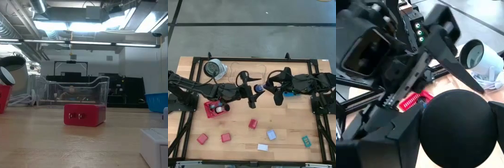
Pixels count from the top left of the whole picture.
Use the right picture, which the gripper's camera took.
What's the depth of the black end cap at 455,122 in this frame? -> Approx. 8.1 centimetres
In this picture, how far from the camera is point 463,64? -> Approx. 54.7 centimetres
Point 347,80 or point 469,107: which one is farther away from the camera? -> Point 347,80
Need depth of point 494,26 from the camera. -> Approx. 261.9 centimetres
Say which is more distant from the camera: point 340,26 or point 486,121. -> Point 340,26
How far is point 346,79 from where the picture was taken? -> Approx. 59.9 centimetres
